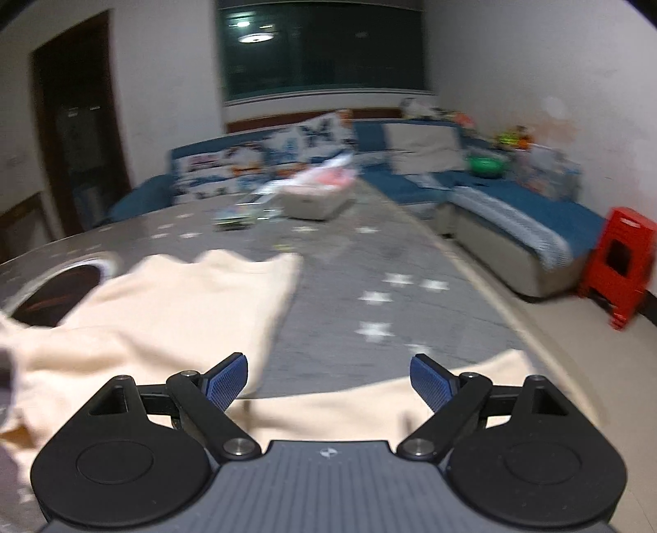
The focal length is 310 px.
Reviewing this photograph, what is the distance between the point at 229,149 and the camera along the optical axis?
1813mm

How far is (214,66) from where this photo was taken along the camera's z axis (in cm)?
164.4

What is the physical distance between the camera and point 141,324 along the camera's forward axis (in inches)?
10.04

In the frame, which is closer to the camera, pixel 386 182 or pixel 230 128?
pixel 386 182

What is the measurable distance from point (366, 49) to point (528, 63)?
1620 millimetres

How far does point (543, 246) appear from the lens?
41.63 inches

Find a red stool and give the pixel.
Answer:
(620, 267)

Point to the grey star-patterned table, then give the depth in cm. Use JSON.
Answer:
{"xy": [370, 287], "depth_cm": 30.0}

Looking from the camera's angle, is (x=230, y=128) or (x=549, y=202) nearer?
(x=549, y=202)

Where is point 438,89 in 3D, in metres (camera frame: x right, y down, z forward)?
(1.127, -1.989, 2.523)

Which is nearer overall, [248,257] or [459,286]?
[459,286]

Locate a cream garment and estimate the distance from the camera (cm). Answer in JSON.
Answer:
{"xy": [173, 312], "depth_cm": 26.6}

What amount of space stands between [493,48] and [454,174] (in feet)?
4.059

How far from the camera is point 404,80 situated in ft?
8.459

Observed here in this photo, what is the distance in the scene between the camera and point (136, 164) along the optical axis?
1834 mm

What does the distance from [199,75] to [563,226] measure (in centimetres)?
242.0

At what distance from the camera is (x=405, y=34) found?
229.2 centimetres

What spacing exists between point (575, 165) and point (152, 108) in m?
2.869

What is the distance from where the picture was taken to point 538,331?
22.5 cm

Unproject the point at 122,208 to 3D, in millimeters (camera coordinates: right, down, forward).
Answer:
(-1054, -386, 1272)
